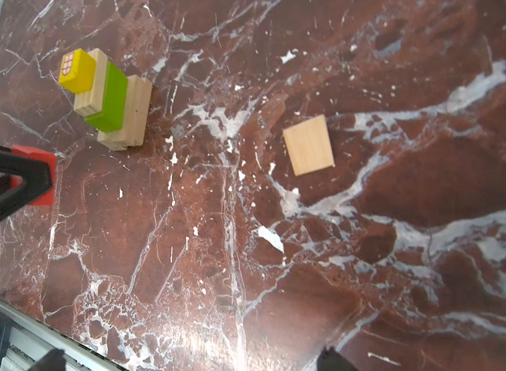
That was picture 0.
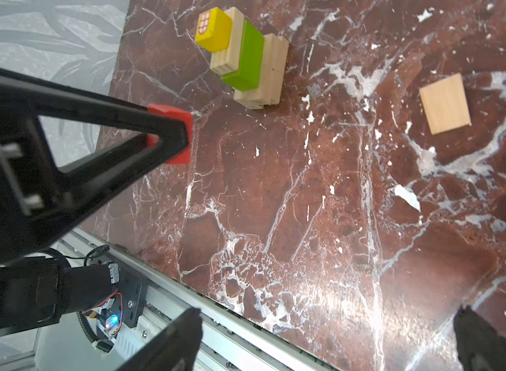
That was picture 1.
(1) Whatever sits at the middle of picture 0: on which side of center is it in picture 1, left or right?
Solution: right
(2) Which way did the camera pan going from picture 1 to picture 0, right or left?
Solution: right
